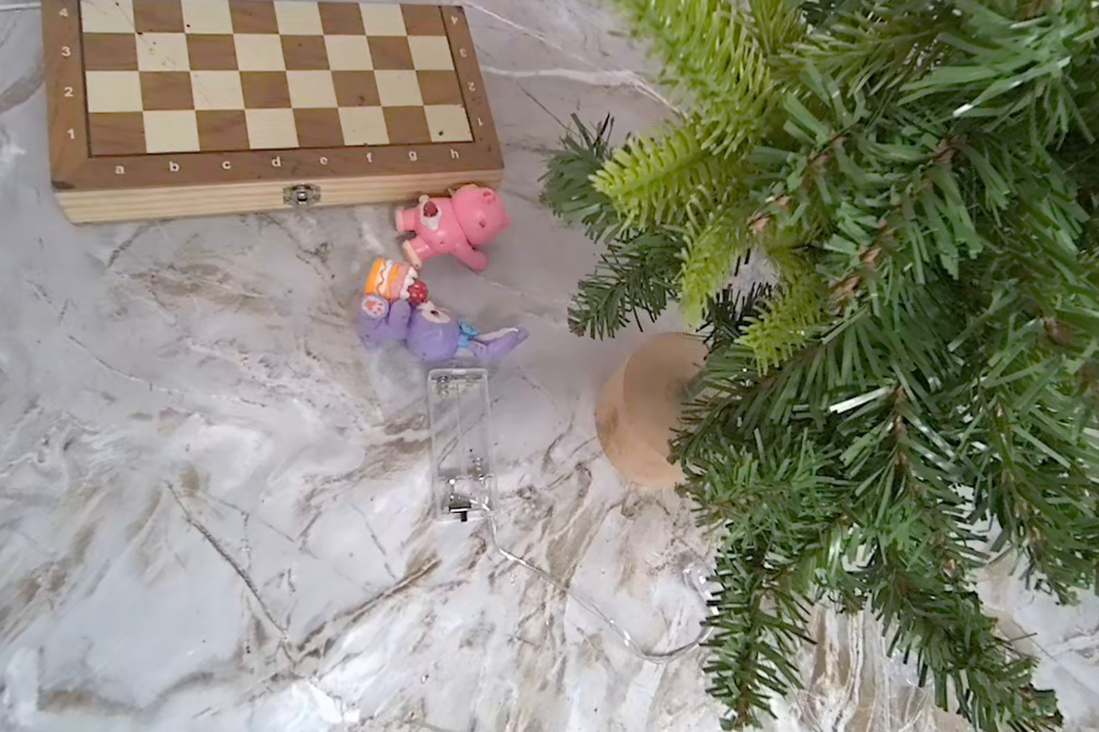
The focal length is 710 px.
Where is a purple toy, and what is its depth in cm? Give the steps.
Pixel: (420, 323)
Opposite edges: (359, 312), (504, 353)
Size in the image = sqrt((504 - 359)^2 + (353 - 312)^2) = 151 px
Physical size: about 8.0 cm
Depth = focal length * physical size / size in the image = 710 * 8.0 / 151 = 37.6 cm
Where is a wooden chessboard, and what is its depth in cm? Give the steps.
Pixel: (217, 104)
Opposite edges: (49, 109), (484, 93)
Size in the image = sqrt((484 - 49)^2 + (109 - 93)^2) = 435 px
Physical size: about 23.4 cm
Depth = focal length * physical size / size in the image = 710 * 23.4 / 435 = 38.2 cm
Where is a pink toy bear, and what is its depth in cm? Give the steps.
Pixel: (449, 228)
Opposite edges: (403, 245), (509, 219)
Size in the image = sqrt((509 - 403)^2 + (245 - 219)^2) = 109 px
Physical size: about 6.5 cm
Depth = focal length * physical size / size in the image = 710 * 6.5 / 109 = 42.3 cm
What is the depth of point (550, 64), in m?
0.514
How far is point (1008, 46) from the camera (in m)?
0.138
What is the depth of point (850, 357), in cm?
21.9
